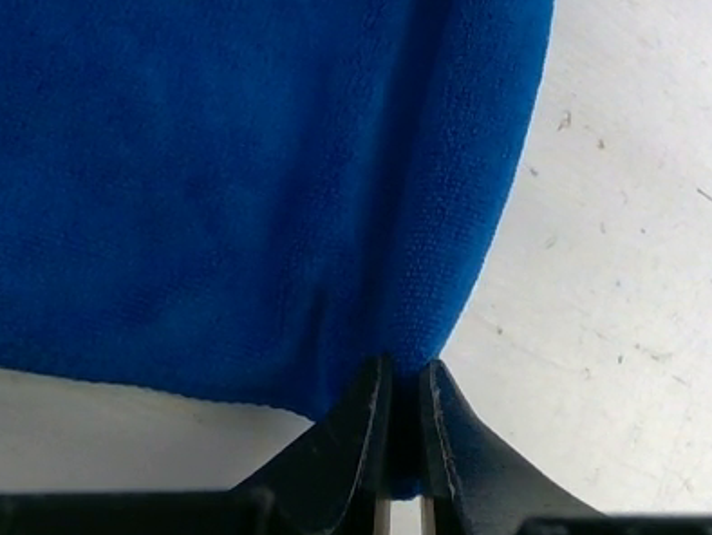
### Let me know the depth of point (694, 20). Use inches. Number only.
9.2

### Is point (586, 248) set back farther from the camera than point (333, 212)?
yes

### I need the actual distance from the blue towel at pixel (163, 102) to point (333, 212), not the on-screen one. Use inches. Number only.
1.8

